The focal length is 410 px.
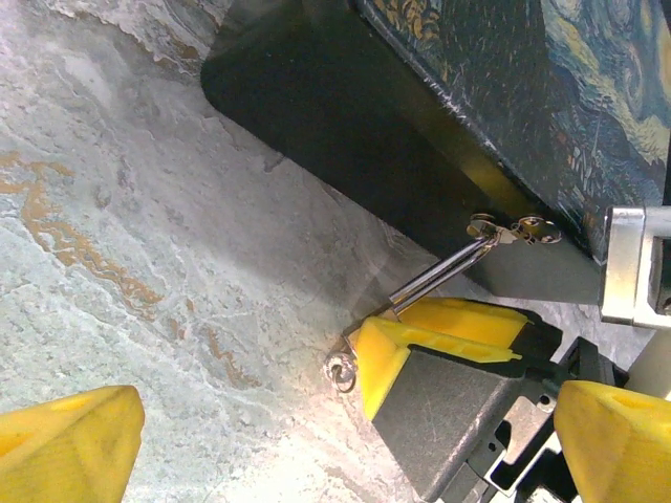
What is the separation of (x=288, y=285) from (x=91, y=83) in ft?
0.334

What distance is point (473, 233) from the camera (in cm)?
17.6

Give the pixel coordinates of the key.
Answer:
(340,368)

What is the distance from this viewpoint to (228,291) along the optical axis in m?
0.161

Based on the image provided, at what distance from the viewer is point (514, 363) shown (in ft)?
0.460

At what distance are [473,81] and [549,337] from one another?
0.396 feet

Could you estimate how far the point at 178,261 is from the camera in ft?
0.489

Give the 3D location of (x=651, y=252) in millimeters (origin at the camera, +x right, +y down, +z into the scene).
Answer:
(96, 0, 126)

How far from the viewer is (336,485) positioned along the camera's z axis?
0.641ft

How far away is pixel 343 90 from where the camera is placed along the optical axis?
11.9 cm

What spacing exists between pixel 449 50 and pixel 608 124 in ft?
0.390

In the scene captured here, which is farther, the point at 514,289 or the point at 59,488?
the point at 514,289

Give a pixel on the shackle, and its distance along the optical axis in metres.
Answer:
[435, 274], 0.189 metres

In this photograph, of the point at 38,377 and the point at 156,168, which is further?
the point at 156,168

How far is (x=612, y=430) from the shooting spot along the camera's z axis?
0.246 ft

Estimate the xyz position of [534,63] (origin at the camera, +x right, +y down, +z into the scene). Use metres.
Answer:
(0.067, -0.065, 0.140)

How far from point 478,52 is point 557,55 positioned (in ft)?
0.179

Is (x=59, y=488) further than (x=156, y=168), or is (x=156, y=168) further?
(x=156, y=168)

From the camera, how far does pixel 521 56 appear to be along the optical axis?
0.135 meters
